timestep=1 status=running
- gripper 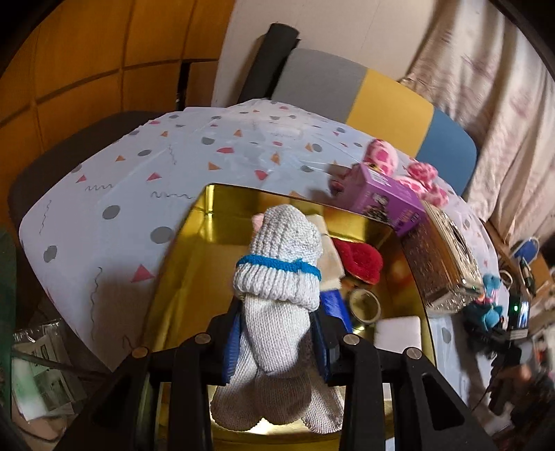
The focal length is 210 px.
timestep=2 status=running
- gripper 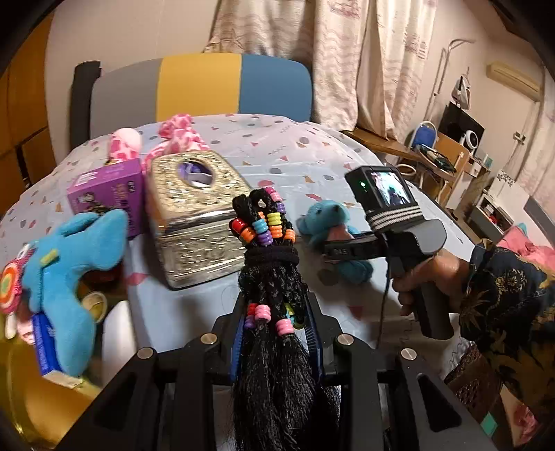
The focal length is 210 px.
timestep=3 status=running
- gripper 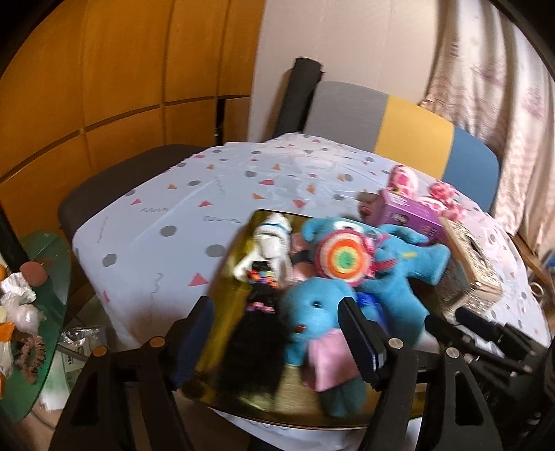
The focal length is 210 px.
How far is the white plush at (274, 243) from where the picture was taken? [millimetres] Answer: 285
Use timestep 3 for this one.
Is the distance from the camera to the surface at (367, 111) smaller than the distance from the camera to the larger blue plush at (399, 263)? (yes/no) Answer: no
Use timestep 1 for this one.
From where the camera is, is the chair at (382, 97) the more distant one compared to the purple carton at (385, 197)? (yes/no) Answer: yes
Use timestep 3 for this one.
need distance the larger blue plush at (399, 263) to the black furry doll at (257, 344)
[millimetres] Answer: 164
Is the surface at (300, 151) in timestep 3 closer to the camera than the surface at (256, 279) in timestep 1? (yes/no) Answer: no
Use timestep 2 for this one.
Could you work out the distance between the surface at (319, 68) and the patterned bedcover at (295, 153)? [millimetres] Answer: 683
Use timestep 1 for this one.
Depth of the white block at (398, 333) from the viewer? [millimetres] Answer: 191
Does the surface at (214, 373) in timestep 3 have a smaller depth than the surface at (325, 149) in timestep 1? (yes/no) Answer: yes
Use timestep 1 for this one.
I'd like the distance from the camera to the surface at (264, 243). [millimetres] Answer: 102
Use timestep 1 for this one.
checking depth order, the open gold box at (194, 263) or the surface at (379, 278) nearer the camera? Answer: open gold box at (194, 263)
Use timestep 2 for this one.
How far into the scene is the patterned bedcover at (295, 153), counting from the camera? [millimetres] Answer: 557
